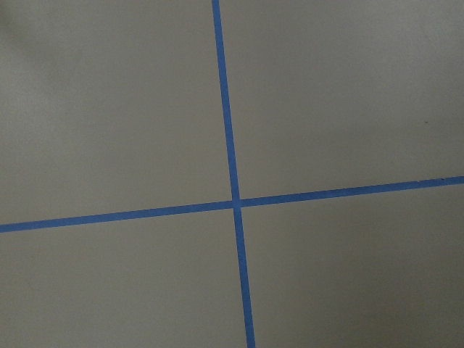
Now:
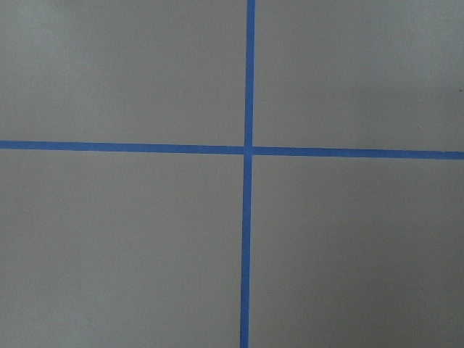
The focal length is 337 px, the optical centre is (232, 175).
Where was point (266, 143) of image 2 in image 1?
[253, 195]
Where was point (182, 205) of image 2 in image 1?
[181, 264]
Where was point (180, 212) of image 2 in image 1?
[180, 270]
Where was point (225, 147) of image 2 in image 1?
[214, 203]
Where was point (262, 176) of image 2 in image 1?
[253, 226]
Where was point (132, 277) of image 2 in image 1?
[141, 340]
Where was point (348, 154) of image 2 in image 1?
[330, 195]
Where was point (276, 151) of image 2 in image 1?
[263, 201]
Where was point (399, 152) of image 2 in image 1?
[378, 187]
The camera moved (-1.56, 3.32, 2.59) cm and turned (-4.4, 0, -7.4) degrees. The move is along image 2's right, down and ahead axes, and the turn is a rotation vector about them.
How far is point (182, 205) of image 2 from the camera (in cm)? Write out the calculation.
Match in image 1: (181, 264)
Lens distortion: small
Without the rotation = (181, 264) rotated by (4.4, 0, 7.4) degrees = (173, 230)
Disparity in y = 230 - 205 = 25 px
Pixels from centre = 230 - 175 = 55 px
Depth = (focal length * move down - pixels from centre * move ahead) / disparity = (337 * 3.32 - 55 * 2.59) / 25 = (1118.84 - 142.45) / 25 = 976.39 / 25 = 39.1 cm
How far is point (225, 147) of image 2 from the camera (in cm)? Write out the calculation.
Match in image 1: (214, 203)
Lens distortion: small
Without the rotation = (214, 203) rotated by (4.4, 0, 7.4) degrees = (212, 175)
Disparity in y = 175 - 147 = 28 px
Pixels from centre = 175 - 175 = 0 px
Depth = (focal length * move down - pixels from centre * move ahead) / disparity = (337 * 3.32 - 0 * 2.59) / 28 = (1118.84 - 0) / 28 = 1118.84 / 28 = 40.0 cm
